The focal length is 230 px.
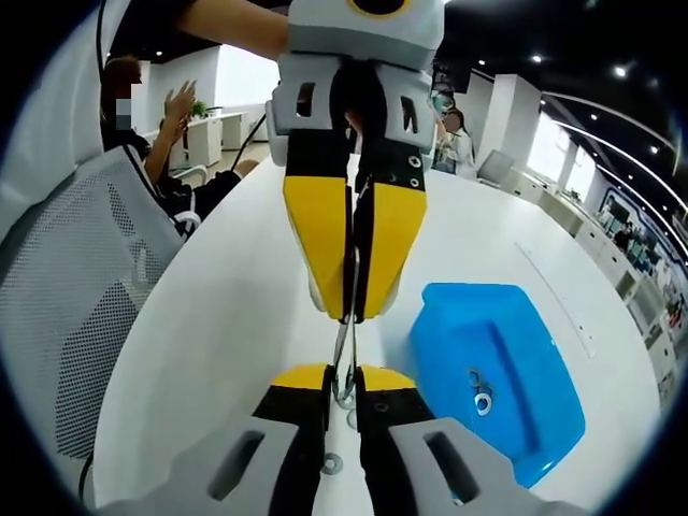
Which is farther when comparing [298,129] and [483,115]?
[483,115]

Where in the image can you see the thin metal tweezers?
(346, 348)

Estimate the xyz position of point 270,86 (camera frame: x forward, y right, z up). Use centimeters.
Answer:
(316.0, -141.9, 333.5)

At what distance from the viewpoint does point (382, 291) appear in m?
0.075

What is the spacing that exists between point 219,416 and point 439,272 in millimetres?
267

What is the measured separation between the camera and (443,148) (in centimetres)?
195.2

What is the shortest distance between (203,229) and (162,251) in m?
0.067

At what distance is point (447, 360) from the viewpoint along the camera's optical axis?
0.123m

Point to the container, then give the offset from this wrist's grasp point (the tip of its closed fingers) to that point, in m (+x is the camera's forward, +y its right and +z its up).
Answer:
(516, 356), offset (0.035, 0.162, -0.029)

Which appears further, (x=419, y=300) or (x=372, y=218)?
(x=419, y=300)

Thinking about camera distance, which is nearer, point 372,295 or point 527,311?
point 372,295

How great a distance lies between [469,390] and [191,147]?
378.4cm

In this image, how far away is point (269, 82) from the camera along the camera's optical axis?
309.9 cm

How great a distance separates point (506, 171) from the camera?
70.55 inches

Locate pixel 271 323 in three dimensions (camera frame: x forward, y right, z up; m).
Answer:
(0.178, -0.062, -0.050)

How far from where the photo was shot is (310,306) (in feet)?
0.649

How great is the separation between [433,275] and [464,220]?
22.6 centimetres

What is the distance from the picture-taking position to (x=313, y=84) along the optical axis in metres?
0.079

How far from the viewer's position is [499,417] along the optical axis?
4.81 inches

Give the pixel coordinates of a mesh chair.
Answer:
[98, 324]
